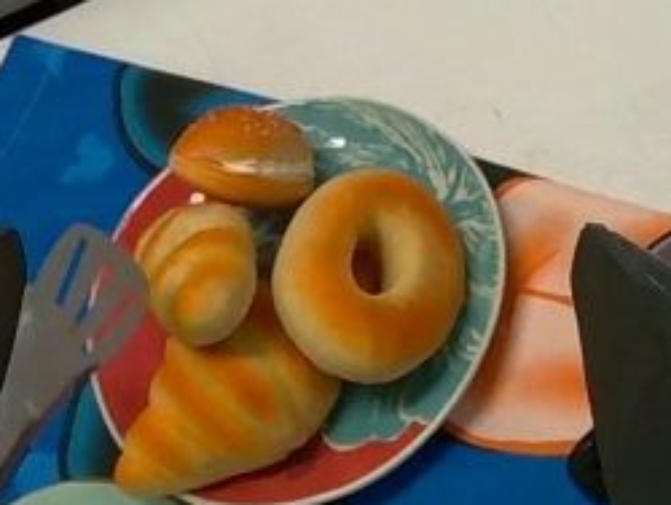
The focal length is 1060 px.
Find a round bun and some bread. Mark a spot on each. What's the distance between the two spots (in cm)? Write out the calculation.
Round bun: at (242, 151), depth ~ 49.2 cm
Bread: at (218, 406), depth ~ 44.5 cm
Gap in the image plane ~ 10.7 cm
Depth gap = 49.2 - 44.5 = 4.7 cm
Total distance = sqrt(gap in the image plane**2 + depth gap**2) = sqrt(10.7**2 + 4.7**2) = 11.7 cm
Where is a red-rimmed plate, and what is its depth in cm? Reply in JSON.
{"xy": [479, 259], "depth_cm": 48.1}
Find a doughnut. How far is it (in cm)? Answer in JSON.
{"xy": [374, 272], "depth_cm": 45.9}
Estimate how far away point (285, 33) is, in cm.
63.1
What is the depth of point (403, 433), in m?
0.451
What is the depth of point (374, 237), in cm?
46.3
